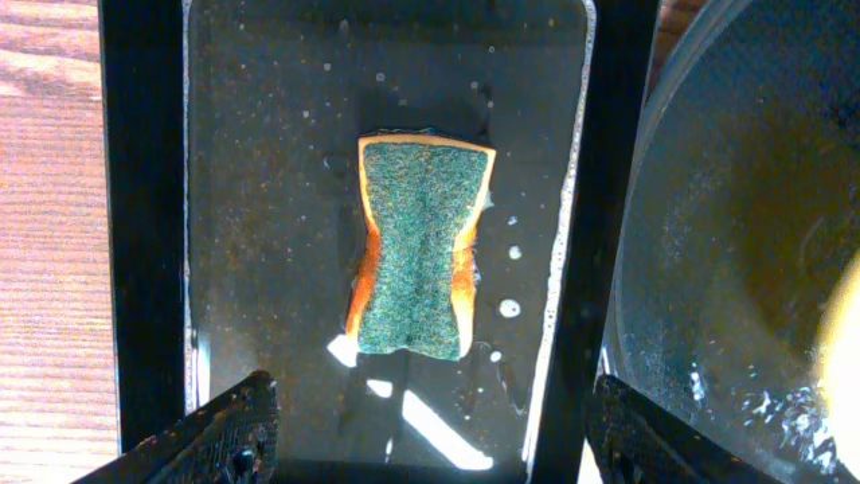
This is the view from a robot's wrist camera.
Image-frame vertical shift to point the jaws at the sponge @ (425, 172) - up
the sponge @ (425, 172) distance from lens - 166 millimetres
